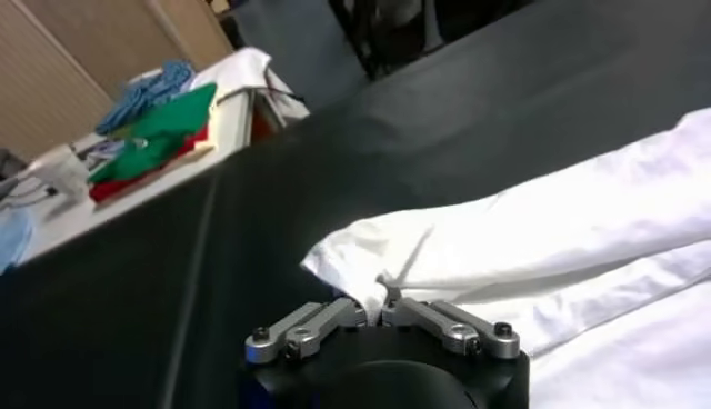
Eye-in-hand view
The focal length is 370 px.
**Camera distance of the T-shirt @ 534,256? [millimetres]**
267 mm or so.

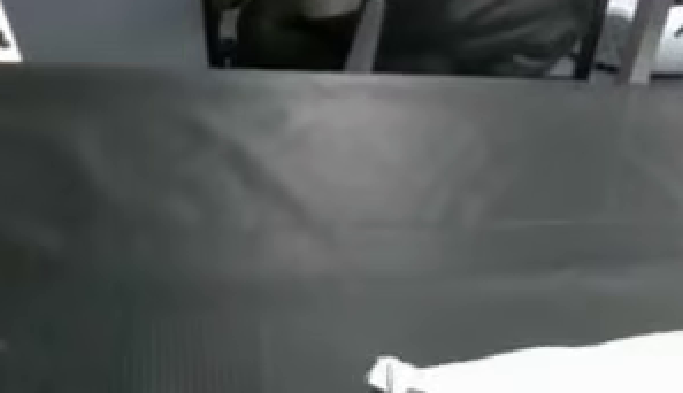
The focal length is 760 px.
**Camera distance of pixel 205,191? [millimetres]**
334 mm or so.

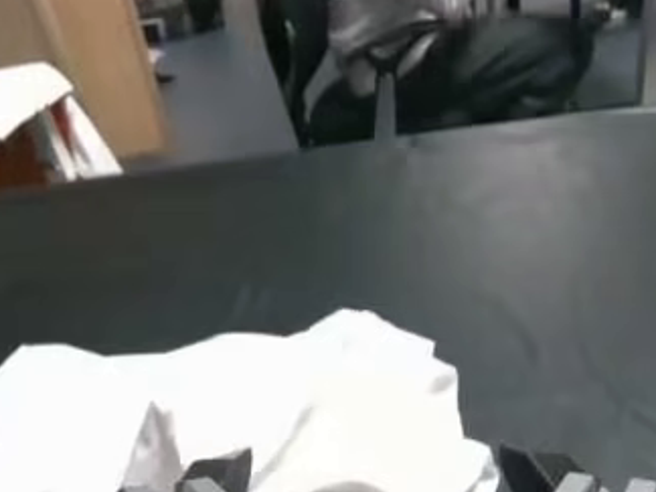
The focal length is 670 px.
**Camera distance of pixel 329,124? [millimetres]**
1818 mm or so.

